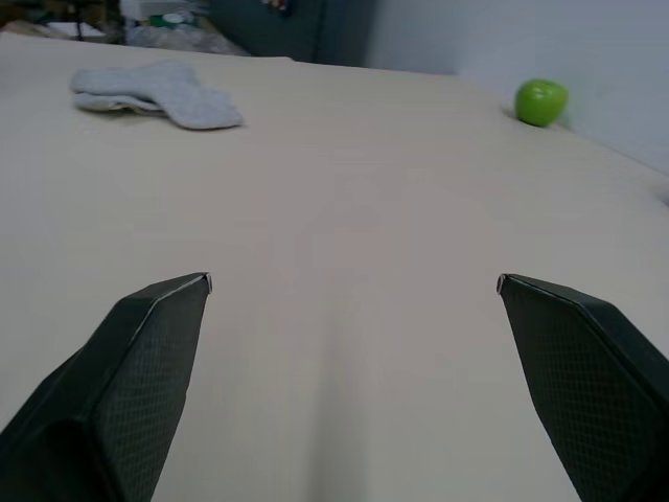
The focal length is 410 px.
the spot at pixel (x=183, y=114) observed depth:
38.2 centimetres
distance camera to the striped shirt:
no striped shirt in this image
